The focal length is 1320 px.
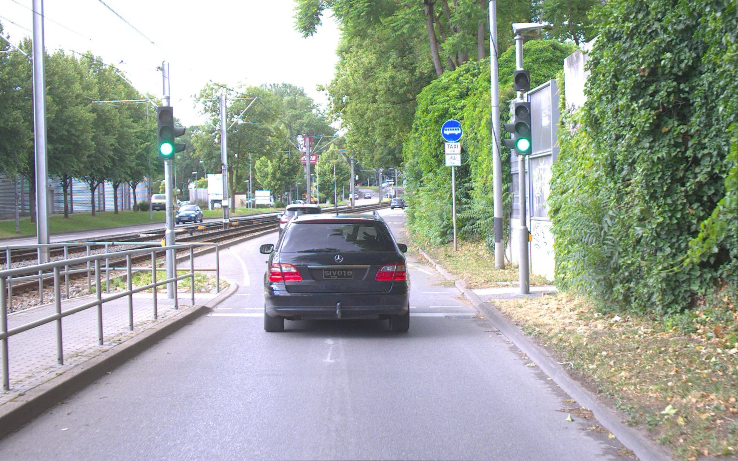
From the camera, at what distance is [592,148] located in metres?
17.6

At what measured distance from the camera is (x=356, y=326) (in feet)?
49.0

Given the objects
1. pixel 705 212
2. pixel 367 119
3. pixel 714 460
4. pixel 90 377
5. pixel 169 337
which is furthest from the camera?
pixel 367 119

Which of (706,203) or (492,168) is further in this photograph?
(492,168)

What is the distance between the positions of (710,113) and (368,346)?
4.68 m

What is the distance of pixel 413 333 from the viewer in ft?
51.6

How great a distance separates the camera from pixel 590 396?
10.4m

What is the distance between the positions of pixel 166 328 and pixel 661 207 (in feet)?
20.3

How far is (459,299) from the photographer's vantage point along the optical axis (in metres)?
22.4

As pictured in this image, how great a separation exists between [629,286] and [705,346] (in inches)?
105

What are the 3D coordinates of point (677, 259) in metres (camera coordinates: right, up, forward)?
(3.06, -0.32, 12.98)

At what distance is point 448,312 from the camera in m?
19.6

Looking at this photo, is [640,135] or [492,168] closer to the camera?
[640,135]

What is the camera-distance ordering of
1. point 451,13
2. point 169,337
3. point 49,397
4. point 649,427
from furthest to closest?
point 451,13
point 169,337
point 49,397
point 649,427

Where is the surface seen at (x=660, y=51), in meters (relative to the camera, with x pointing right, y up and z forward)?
(2.96, 1.75, 13.27)

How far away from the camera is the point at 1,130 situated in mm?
72023

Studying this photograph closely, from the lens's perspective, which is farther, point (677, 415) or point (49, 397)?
point (49, 397)

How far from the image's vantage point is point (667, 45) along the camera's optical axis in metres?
13.3

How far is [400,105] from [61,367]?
147 feet

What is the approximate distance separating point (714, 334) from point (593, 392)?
6.75 ft

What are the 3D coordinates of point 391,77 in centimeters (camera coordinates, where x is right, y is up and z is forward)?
(112, 651, 5831)

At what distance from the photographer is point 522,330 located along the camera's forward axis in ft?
51.3

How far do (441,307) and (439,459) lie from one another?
12.4 m
